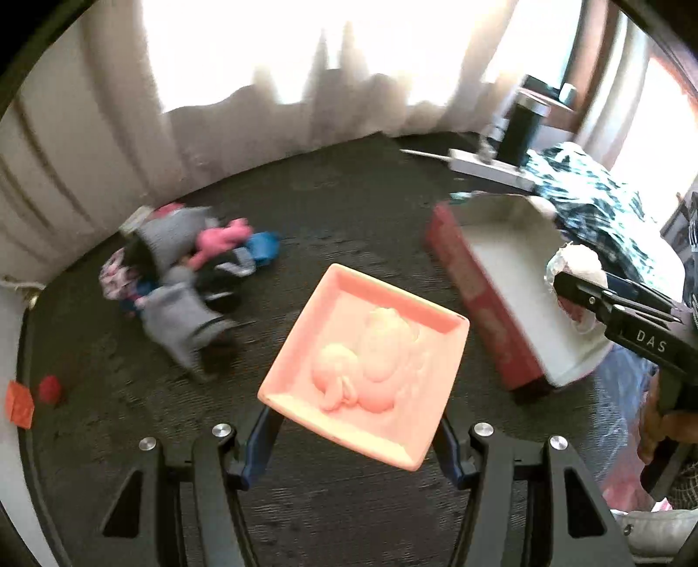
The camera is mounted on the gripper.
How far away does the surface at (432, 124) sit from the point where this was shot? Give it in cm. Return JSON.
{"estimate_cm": 44.0}
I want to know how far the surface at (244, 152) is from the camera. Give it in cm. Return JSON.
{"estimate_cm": 36.3}
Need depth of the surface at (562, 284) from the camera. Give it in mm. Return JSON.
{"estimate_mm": 151}
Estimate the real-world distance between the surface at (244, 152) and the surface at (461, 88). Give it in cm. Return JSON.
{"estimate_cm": 43.4}
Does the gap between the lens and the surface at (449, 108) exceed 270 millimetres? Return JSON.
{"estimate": true}
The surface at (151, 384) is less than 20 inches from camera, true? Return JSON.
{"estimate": true}
